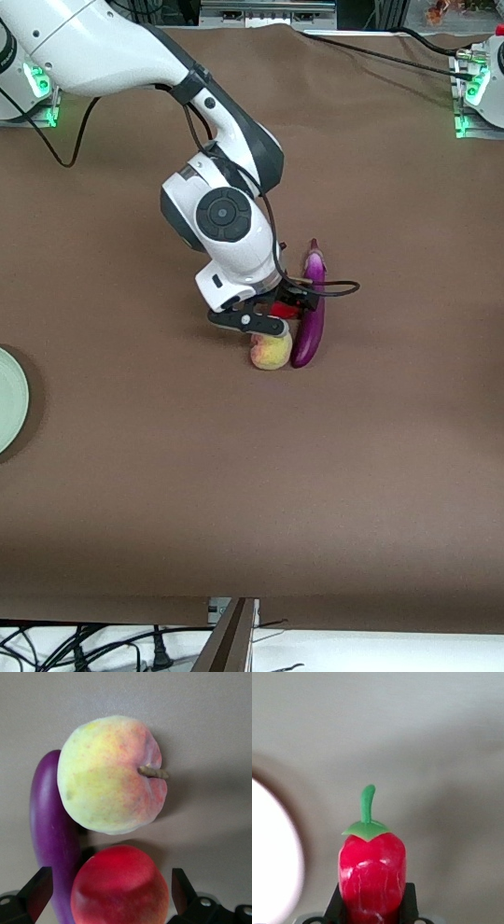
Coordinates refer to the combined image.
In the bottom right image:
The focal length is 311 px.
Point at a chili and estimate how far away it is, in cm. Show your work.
Location: (372, 868)
Opposite edges: (338, 878), (405, 878)
Apparent size = 405 - 338 = 67 px
True size ≈ 3.0 cm
Depth = focal length * true size / apparent size = 311 * 3.0 / 67 = 13.9 cm
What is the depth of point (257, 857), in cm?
33.6
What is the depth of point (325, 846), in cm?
32.9
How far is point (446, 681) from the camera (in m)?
0.271
